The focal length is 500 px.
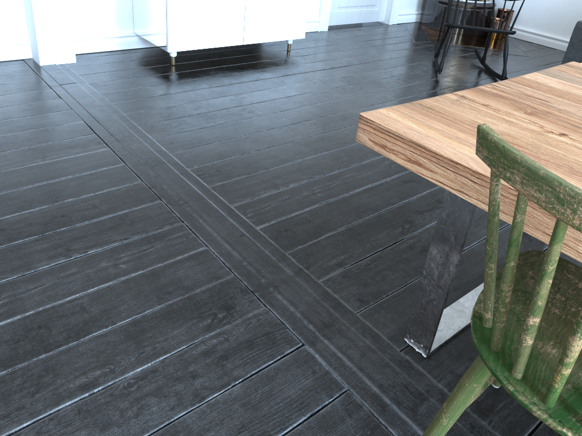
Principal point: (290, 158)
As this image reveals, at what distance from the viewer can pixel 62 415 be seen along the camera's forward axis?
3.75 feet

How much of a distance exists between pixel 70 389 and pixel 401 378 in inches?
32.6

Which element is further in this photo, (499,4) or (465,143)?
(499,4)

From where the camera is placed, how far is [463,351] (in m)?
1.43

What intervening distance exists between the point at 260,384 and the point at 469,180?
78 cm

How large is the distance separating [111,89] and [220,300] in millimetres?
1875

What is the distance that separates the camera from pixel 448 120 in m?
1.05

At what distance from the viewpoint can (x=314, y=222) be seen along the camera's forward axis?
1.94 m

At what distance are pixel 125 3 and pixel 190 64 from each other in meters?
0.65

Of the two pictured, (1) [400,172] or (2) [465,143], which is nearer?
(2) [465,143]

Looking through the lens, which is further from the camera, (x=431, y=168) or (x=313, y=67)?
(x=313, y=67)

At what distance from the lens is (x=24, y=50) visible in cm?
327

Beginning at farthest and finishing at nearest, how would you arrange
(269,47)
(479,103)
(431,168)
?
(269,47) → (479,103) → (431,168)

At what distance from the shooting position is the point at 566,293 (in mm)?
1011

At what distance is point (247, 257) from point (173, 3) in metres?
2.10

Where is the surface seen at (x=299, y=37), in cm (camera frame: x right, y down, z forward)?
(7, -97, 401)

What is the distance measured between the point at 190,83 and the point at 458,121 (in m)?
2.39

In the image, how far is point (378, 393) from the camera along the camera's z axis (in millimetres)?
1274

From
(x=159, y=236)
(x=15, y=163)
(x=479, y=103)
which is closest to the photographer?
(x=479, y=103)

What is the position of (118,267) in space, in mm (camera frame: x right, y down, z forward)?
(-551, 350, 1599)

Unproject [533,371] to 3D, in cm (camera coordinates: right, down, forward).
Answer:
(40, 35, 82)

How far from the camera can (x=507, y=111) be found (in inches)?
45.1

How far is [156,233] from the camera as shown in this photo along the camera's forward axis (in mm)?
1774
